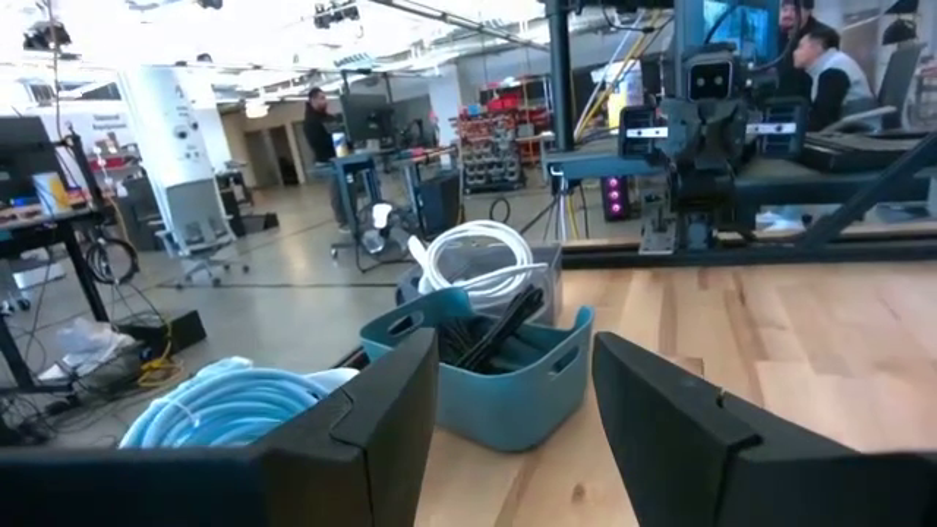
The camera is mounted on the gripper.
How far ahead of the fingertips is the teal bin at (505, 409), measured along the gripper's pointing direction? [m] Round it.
0.18

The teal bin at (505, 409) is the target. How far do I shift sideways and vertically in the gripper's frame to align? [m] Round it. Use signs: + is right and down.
[0.01, 0.15]

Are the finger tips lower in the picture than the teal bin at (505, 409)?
no

